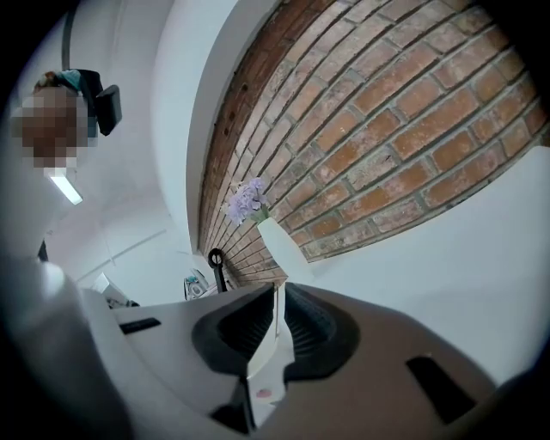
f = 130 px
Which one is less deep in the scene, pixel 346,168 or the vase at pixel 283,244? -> pixel 346,168
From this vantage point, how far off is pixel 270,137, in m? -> 0.365 m
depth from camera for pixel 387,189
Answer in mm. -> 231 mm
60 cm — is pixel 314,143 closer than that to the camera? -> yes
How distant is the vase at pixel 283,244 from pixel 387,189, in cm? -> 28.4 cm
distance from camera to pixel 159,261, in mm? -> 1833 mm
